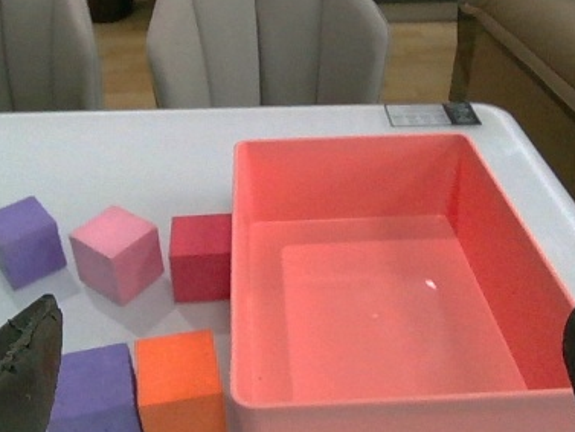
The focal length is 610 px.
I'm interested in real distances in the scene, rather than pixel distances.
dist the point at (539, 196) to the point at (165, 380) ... 52.0 centimetres
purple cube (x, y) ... (96, 402)
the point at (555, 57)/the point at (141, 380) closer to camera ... the point at (141, 380)
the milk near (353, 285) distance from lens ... no milk in view
